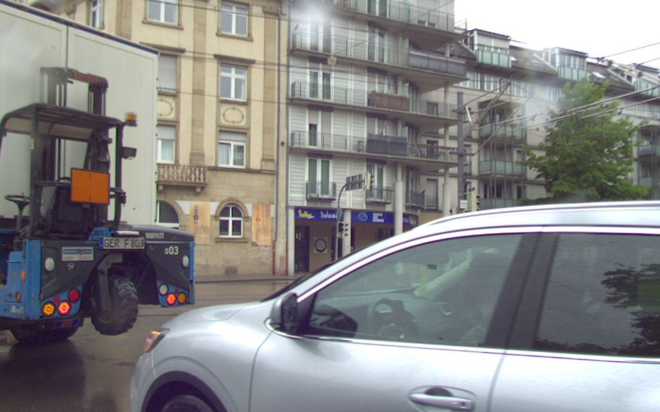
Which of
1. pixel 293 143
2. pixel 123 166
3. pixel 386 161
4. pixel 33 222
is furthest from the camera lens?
pixel 386 161

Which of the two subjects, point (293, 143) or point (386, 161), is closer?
point (293, 143)

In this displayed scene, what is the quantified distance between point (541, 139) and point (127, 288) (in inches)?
1832

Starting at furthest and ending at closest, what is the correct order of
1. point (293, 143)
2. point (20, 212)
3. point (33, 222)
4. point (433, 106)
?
1. point (433, 106)
2. point (293, 143)
3. point (20, 212)
4. point (33, 222)

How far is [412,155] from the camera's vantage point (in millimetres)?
37582

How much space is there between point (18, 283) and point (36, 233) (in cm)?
45

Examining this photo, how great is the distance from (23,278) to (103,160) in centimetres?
200

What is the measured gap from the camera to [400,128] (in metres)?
36.3

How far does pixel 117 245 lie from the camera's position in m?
5.25

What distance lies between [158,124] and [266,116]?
81.1 feet

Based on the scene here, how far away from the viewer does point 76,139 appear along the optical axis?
6276 mm

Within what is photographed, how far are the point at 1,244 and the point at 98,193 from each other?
123cm

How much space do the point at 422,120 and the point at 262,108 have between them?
11.2 metres

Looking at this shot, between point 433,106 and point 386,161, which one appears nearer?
point 386,161

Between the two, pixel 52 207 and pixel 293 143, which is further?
pixel 293 143

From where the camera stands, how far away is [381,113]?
1388 inches

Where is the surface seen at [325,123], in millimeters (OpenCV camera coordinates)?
(-299, -4699, 33564)

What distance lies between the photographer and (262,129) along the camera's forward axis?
31419 mm

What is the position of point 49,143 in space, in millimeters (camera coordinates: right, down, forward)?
(-2941, -636, 5782)

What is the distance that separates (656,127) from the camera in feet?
172

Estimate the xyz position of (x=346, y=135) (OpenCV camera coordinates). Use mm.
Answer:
(944, -4090, 34248)

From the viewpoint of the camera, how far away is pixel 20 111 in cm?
512

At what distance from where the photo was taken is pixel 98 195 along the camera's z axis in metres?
4.99
